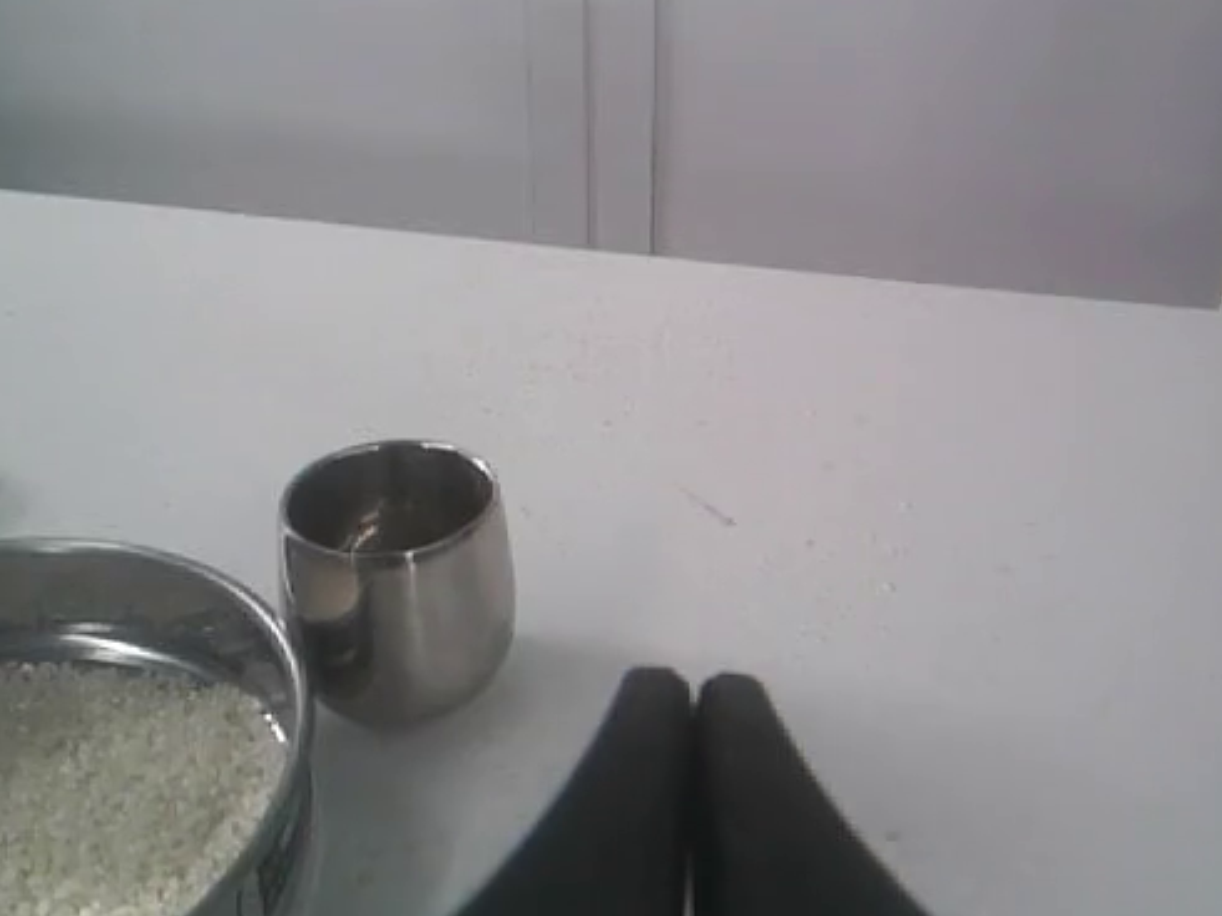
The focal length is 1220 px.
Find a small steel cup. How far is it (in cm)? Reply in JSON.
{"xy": [399, 578], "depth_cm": 38.3}
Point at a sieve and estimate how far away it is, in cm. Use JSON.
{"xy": [260, 845], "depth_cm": 31.1}
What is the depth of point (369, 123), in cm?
118.8
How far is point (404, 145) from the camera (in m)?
1.191
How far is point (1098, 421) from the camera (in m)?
0.623
